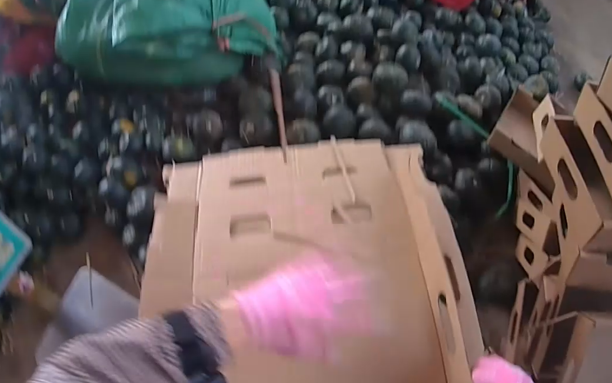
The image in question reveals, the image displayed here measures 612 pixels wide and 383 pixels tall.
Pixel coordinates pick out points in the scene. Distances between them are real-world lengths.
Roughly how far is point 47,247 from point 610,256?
129.6cm

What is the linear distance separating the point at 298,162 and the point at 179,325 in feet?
1.075

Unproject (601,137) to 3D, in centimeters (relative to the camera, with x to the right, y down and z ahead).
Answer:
(44.5, -7.5, 40.0)

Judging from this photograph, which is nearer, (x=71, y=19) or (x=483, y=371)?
(x=483, y=371)

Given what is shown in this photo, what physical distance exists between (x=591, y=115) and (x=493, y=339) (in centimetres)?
54.8

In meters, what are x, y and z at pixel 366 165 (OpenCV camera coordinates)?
(0.093, -0.039, 0.548)

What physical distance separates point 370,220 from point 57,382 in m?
0.417

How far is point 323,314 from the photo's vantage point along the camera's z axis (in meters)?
0.346

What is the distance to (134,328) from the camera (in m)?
0.259

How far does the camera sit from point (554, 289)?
0.546 meters

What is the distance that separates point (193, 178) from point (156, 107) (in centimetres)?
63.4

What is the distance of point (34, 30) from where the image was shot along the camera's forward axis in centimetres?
133.3

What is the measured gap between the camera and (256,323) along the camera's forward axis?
32.4cm

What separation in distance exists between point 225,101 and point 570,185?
903mm

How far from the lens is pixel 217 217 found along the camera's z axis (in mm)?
503

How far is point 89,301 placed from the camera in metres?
0.726

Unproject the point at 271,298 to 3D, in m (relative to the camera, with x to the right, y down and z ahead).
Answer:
(-0.033, 0.105, 0.345)

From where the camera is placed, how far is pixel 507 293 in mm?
746

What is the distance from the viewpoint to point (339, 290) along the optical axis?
14.37 inches
